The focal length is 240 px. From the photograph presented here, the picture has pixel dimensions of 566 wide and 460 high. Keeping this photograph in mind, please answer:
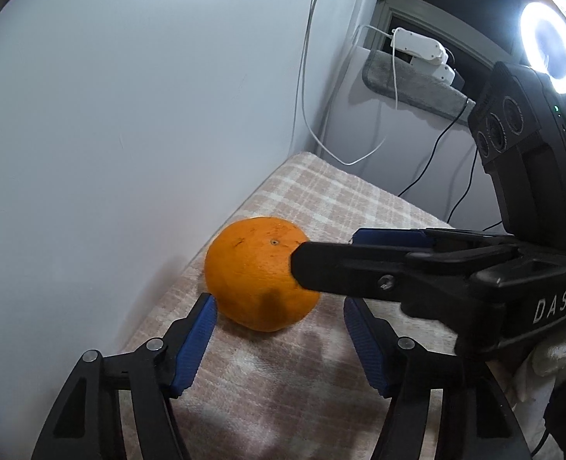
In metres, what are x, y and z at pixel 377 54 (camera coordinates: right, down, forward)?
(0.172, -0.321, 0.324)

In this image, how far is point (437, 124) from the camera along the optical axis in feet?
1.181

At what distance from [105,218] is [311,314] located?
13.9cm

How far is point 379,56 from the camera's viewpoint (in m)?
0.323

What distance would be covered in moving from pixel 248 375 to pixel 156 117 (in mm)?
140

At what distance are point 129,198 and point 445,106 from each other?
49.5 cm

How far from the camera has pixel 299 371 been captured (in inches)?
4.97

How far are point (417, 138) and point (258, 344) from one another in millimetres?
462

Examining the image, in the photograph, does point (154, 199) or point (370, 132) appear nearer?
point (154, 199)

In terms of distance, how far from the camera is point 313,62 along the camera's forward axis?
232 mm

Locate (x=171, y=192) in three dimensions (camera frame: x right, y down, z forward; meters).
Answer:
(-0.059, -0.020, 0.115)

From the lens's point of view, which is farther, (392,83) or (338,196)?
(392,83)

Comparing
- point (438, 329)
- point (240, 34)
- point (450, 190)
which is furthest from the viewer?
point (450, 190)

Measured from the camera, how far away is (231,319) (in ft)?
0.423

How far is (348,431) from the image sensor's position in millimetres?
100

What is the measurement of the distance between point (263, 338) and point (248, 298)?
40 mm

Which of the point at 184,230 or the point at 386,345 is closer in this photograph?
the point at 386,345

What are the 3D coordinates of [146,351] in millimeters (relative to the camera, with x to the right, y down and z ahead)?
(-51, 45, 70)

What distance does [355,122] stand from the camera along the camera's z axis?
43.1 cm

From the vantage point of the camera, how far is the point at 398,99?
363 millimetres

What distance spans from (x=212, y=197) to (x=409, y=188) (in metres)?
0.454

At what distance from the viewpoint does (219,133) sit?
134mm

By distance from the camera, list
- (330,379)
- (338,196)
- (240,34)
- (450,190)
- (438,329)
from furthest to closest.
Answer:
(450,190) → (338,196) → (438,329) → (330,379) → (240,34)
